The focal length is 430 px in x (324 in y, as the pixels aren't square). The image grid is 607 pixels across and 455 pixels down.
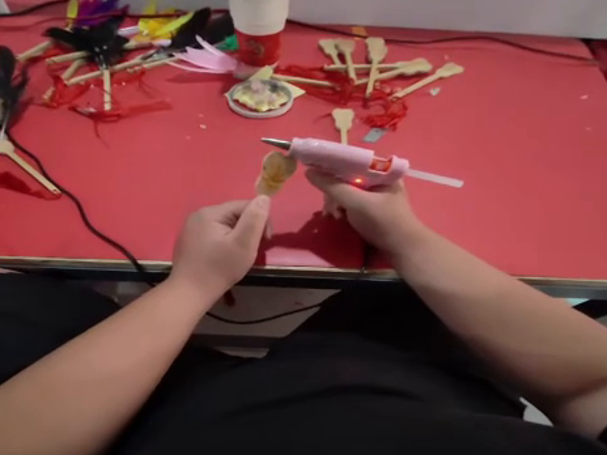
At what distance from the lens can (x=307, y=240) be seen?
0.46 meters

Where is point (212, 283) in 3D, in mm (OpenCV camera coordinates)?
(-79, 65, 358)

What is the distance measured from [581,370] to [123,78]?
0.70 m

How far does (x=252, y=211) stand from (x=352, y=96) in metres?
0.35

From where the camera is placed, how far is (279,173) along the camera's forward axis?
1.263ft

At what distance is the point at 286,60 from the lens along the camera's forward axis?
68.4 centimetres

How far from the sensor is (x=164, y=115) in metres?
0.59

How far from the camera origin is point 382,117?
61.4 cm

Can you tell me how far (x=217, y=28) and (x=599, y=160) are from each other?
1.865 feet

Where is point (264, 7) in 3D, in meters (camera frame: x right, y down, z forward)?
(-0.050, -0.344, 0.582)

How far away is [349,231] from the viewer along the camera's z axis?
470mm

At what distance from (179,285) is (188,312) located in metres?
0.03

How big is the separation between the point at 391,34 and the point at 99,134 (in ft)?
1.64

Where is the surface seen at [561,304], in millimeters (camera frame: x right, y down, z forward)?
(221, 90, 371)

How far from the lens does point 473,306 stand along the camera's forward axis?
374mm

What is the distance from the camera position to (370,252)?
45.4cm

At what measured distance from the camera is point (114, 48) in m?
0.65
